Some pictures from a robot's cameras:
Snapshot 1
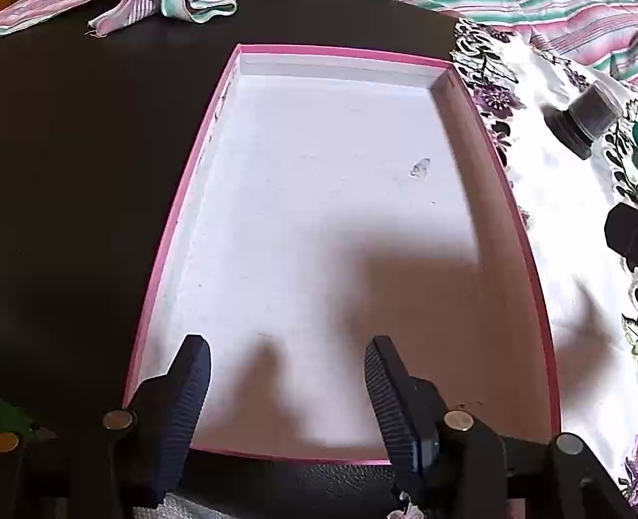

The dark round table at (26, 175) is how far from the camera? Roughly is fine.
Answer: 233 millimeters, roughly.
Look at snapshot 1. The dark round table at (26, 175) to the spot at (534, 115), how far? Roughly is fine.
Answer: It's about 441 millimeters.
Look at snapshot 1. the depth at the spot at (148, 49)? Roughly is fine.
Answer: Estimated at 328 millimeters.
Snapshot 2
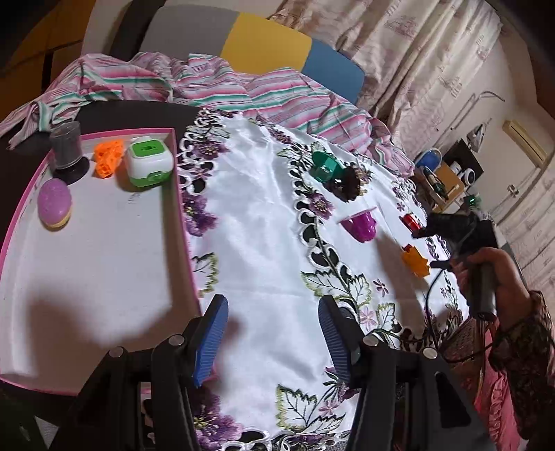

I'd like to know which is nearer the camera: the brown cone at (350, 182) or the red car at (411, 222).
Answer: That's the brown cone.
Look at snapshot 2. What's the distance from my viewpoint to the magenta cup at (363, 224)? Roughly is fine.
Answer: 298 millimeters, roughly.
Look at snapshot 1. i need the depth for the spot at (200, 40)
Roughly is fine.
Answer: The camera is 339 millimeters from the spot at (200, 40).
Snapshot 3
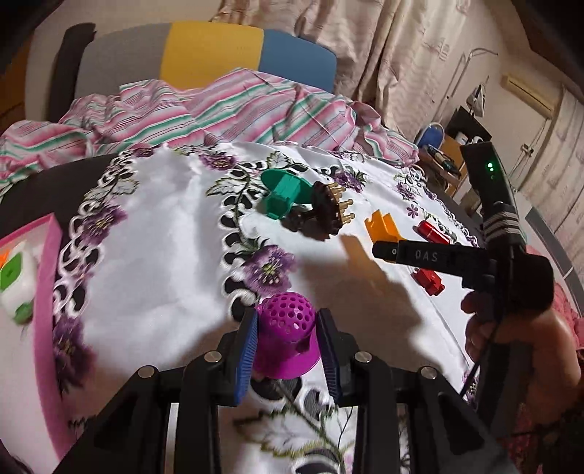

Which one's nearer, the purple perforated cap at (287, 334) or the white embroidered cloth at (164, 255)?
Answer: The purple perforated cap.
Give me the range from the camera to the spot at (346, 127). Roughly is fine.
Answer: It's roughly 542 millimeters from the lens.
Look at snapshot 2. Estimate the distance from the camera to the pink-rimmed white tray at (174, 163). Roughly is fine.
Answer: Depth: 200 millimeters.
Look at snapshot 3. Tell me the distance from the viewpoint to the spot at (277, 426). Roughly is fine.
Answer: Roughly 113 millimeters.
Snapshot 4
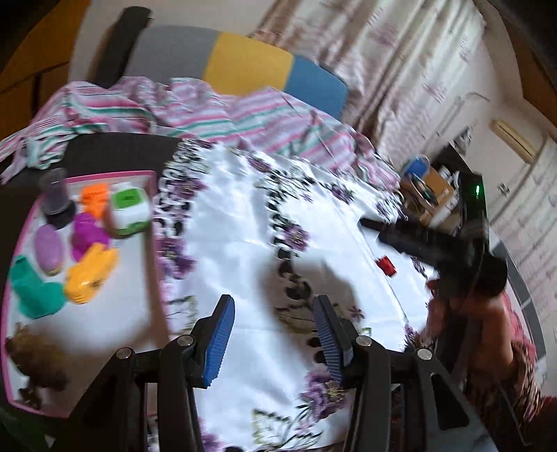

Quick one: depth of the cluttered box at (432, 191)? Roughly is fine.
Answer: I'd estimate 1660 millimeters.
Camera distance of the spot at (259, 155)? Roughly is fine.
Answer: Approximately 491 millimeters.
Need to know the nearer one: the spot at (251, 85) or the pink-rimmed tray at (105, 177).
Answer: the pink-rimmed tray at (105, 177)
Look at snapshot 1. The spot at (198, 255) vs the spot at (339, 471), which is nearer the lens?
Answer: Going with the spot at (339, 471).
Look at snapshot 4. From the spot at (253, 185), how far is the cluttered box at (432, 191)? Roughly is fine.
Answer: I'd say 2099 millimeters.
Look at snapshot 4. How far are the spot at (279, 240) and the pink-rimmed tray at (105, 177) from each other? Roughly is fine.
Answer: That's roughly 274 millimeters.
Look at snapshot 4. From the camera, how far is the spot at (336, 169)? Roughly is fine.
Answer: Estimated at 701 millimeters.
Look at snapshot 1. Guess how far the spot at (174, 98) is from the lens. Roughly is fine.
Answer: About 285 millimeters.
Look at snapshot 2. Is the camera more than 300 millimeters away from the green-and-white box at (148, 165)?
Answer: no
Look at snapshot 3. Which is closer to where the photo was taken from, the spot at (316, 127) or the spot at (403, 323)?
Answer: The spot at (403, 323) is in front.
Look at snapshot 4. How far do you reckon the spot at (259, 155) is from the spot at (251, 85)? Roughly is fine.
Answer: Roughly 558 millimeters in a straight line.
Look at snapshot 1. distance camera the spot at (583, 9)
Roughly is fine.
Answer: Estimated at 521 millimeters.
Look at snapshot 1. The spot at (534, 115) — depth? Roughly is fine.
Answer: The spot at (534, 115) sits about 315 millimeters away.
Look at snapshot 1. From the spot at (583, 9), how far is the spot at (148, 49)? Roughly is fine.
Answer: Roughly 771 millimeters in a straight line.
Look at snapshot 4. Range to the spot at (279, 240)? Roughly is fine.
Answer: 310 millimeters from the camera.
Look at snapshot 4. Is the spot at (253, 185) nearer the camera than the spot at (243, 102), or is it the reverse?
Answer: That's the spot at (253, 185).
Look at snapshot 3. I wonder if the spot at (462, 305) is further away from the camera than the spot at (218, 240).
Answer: no
